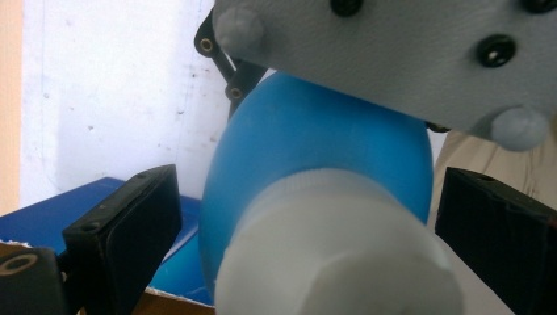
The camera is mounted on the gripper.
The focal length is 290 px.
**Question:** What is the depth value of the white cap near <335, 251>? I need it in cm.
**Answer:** 4.4

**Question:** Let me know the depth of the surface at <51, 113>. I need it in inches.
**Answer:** 13.8

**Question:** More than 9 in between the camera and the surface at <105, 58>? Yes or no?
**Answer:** yes

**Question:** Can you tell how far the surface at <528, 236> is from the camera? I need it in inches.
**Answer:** 2.7

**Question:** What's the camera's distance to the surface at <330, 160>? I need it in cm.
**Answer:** 6.8

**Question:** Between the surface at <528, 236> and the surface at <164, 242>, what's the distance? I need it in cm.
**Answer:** 10.1

